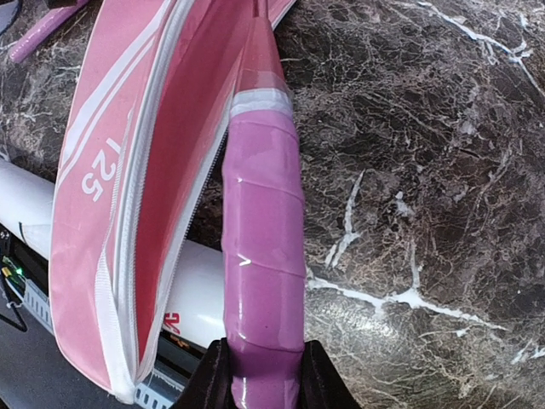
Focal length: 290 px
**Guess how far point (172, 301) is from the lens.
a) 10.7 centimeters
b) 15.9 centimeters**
b

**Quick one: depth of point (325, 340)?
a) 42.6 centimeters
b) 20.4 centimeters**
b

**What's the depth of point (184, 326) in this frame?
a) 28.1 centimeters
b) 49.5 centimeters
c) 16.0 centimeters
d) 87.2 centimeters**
c

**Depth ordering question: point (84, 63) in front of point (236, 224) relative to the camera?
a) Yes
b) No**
b

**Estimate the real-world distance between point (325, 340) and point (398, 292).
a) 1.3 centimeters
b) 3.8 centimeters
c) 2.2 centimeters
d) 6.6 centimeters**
d

